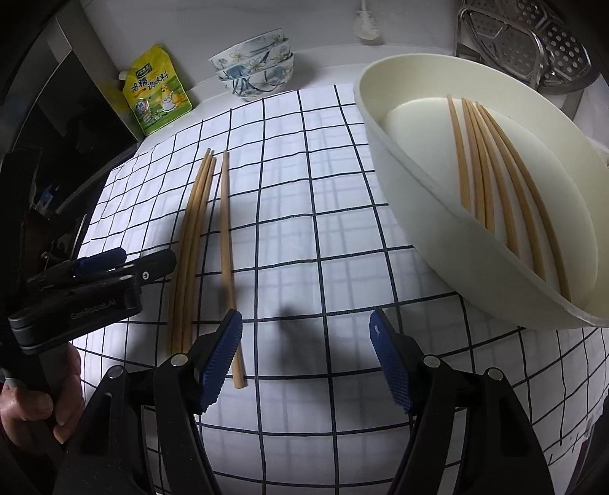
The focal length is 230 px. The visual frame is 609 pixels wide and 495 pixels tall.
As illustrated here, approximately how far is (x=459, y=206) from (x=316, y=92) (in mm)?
252

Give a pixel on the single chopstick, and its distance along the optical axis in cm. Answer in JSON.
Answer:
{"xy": [225, 228], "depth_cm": 18.9}

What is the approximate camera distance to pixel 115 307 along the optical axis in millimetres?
82

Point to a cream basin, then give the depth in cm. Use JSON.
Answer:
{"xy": [404, 213], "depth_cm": 12.2}

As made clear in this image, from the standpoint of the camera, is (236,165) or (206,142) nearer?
(236,165)

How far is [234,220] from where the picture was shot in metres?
0.193

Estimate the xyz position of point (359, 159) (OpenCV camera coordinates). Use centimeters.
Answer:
(4.9, -9.2, 19.6)

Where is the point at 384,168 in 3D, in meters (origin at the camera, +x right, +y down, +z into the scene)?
(0.042, -0.049, 0.114)

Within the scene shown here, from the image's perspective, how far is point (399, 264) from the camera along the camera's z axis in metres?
0.149

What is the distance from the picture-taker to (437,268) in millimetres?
122

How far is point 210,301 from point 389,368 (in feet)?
0.437

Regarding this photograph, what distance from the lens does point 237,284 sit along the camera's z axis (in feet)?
0.545

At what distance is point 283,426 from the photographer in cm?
11.8

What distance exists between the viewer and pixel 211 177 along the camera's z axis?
8.80 inches

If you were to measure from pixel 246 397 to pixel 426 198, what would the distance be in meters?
0.152

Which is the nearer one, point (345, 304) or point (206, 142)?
point (345, 304)

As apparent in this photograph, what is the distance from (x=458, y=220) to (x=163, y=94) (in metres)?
0.499

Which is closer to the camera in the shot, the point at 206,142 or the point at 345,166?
the point at 345,166

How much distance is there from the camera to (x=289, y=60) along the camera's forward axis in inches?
9.34
